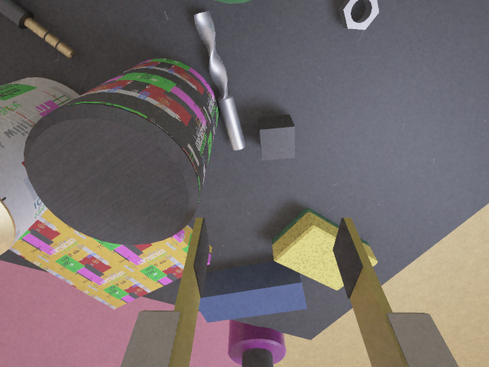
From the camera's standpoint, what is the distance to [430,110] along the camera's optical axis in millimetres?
204

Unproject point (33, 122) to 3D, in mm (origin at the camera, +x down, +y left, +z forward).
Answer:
(-35, 121, 149)

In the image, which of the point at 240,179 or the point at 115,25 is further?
the point at 240,179

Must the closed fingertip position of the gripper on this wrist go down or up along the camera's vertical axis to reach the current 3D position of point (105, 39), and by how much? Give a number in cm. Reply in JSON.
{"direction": "up", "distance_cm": 12.3}

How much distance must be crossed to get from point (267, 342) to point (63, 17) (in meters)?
0.423

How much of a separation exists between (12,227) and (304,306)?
277mm

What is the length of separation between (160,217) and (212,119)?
0.247 feet

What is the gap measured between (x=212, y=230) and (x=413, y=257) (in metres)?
0.235

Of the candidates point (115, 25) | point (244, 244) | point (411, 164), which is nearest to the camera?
point (115, 25)

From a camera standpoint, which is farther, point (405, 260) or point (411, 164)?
point (405, 260)

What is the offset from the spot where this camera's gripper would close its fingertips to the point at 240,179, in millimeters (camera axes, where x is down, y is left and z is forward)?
(-29, 17, 114)

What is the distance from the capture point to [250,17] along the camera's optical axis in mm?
169

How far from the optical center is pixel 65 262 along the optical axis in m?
0.268

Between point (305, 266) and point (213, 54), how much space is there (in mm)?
213

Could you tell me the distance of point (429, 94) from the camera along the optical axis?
0.197 meters

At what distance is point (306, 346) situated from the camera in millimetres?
2138

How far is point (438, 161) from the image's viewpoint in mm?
230

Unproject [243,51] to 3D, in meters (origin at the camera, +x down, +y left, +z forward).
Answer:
(-0.092, 0.001, 0.180)

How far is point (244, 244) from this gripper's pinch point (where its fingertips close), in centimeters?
16.8

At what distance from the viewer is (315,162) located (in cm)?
23.0

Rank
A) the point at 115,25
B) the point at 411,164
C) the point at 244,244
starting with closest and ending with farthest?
the point at 115,25 → the point at 411,164 → the point at 244,244

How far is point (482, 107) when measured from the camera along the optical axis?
203 mm

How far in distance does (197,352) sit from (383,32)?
2.075 ft

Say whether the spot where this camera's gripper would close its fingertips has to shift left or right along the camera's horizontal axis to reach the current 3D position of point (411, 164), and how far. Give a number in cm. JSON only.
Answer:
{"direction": "right", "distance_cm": 13.6}

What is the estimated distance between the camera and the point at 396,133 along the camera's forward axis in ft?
0.704

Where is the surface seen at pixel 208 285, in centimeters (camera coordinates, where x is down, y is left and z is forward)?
(11.7, 4.2, 30.1)

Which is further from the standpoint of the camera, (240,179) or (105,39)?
(240,179)
